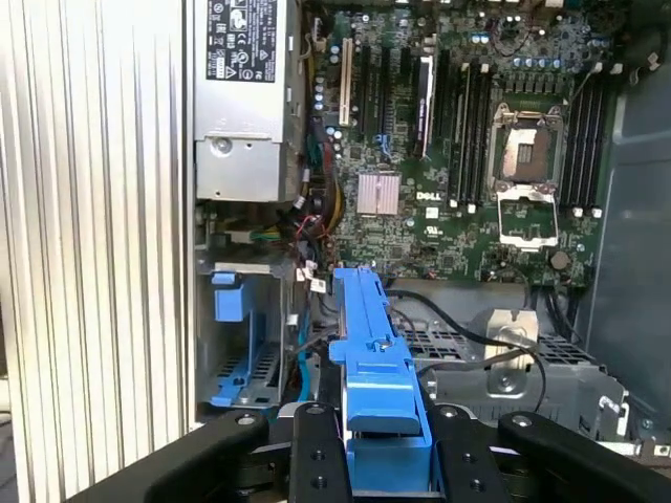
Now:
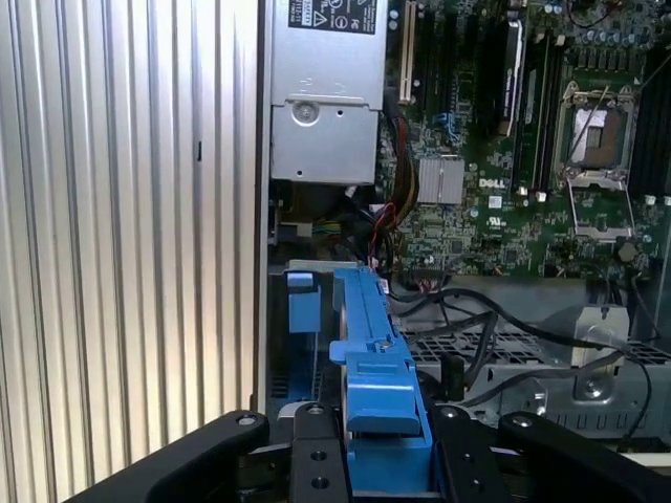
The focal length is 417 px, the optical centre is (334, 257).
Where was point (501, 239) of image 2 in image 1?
[438, 246]
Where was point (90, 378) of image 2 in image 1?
[87, 358]
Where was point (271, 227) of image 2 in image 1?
[202, 236]
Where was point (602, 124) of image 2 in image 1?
[532, 141]
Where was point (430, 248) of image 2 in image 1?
[372, 254]
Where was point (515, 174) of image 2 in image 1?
[449, 188]
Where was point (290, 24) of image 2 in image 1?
[207, 77]
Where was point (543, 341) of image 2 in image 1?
[468, 339]
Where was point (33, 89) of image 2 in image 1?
[42, 119]
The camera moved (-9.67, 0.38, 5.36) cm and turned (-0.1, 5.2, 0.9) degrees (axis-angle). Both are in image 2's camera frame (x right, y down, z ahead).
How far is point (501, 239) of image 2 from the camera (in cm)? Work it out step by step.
Match in image 1: (438, 246)
Lens distortion: small
Corrected for the turn = (438, 246) rotated by (0.1, -5.2, -0.9) degrees = (398, 244)
Shift in x = 398 − 501 = -103 px
Pixels from centre = 398 − 334 = 64 px
Depth = (focal length × move right − pixels from centre × move ahead) / shift = (417 × (-9.67) − 64 × 5.36) / (-103) = (-4032.39 − 343.04) / (-103) = -4375.43 / (-103) = 42.5 cm
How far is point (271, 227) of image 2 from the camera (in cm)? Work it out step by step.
Match in image 1: (202, 236)
Lens distortion: small
Corrected for the turn = (202, 236) rotated by (0.1, -5.2, -0.9) degrees = (159, 237)
Shift in x = 159 − 271 = -112 px
Pixels from centre = 159 − 334 = -175 px
Depth = (focal length × move right − pixels from centre × move ahead) / shift = (417 × (-9.67) − (-175) × 5.36) / (-112) = (-4032.39 − (-938)) / (-112) = -3094.39 / (-112) = 27.6 cm
